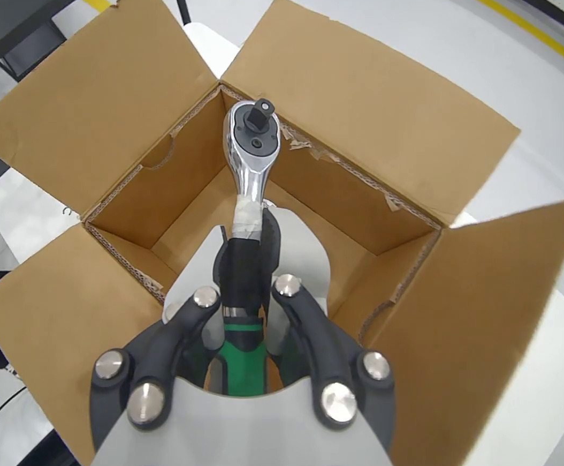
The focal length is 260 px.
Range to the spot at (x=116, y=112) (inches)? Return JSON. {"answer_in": 9.6}
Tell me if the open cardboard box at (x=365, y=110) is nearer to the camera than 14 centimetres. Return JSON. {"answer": false}
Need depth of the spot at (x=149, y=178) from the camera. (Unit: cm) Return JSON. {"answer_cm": 30.0}
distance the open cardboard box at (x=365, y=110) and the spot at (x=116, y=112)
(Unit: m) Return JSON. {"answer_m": 0.263}
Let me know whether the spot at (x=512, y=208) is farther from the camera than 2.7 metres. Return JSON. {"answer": false}
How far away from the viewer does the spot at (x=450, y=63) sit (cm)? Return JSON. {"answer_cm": 134.1}
